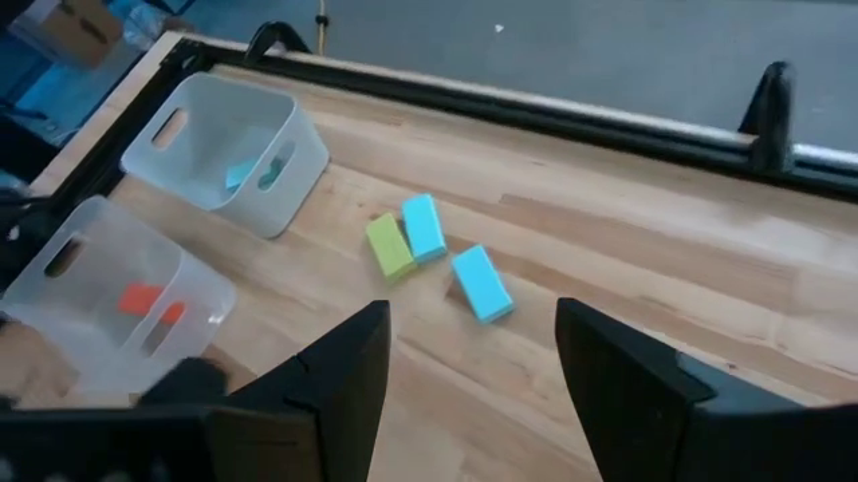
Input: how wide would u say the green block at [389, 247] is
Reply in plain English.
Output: I'd put it at 3.2 centimeters.
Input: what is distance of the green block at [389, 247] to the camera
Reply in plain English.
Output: Estimated at 40.0 centimeters.
